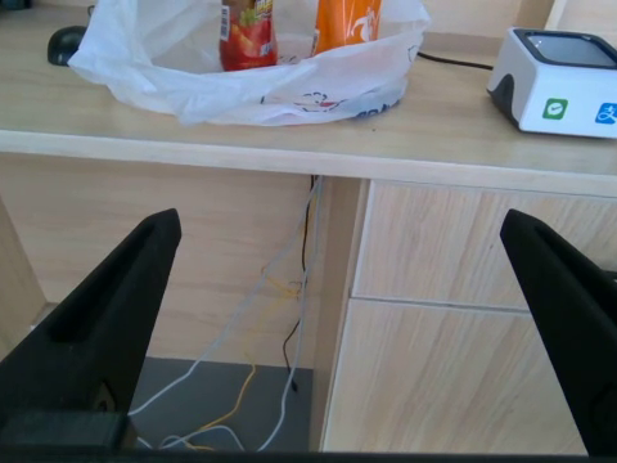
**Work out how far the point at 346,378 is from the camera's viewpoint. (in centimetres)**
approx. 49.2 cm

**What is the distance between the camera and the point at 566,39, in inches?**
approx. 16.4 in

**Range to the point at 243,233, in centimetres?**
approx. 97.6 cm

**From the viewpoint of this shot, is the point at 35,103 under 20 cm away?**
no

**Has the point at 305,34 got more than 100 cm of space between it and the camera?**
no

